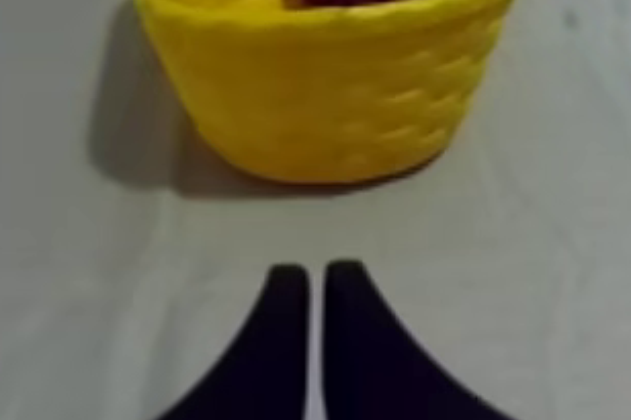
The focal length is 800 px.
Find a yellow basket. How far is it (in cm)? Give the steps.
Pixel: (322, 89)
Edge pixels: (138, 10), (507, 10)
Apparent size = 507 − 138 = 369 px
Real size ≈ 16.7 cm
Depth = focal length × real size / apparent size = 800 × 16.7 / 369 = 36.2 cm
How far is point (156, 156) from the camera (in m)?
0.440
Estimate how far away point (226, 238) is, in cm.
38.4
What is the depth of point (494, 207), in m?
0.380
